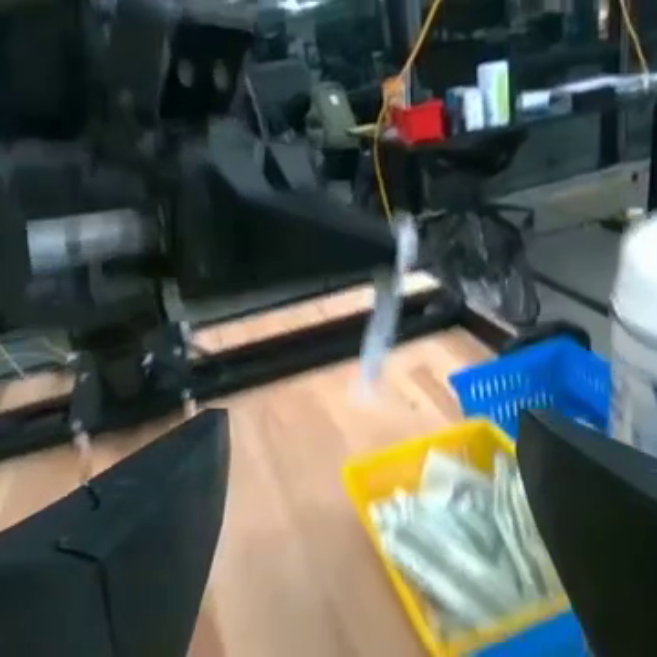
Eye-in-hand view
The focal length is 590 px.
Q1. After mirroring the image left-to-right, is the blue bin @ (x=553, y=375) on the left or right side?
A1. left

Q2. Is the claim 'the blue bin @ (x=553, y=375) is not on the left side of the photo' correct?
A2. yes

